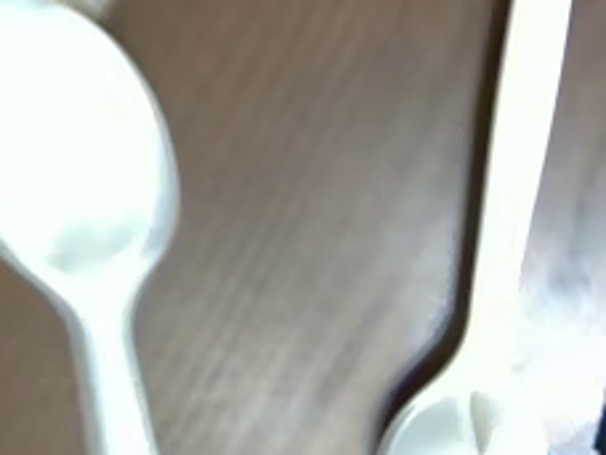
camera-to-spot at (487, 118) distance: 0.180 m
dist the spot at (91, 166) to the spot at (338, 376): 0.072 m
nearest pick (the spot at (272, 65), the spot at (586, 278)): the spot at (272, 65)
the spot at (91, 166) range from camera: 0.171 m
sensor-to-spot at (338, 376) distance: 0.197 m
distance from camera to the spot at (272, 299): 0.188 m
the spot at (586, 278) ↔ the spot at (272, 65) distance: 0.082 m
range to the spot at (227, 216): 0.180 m
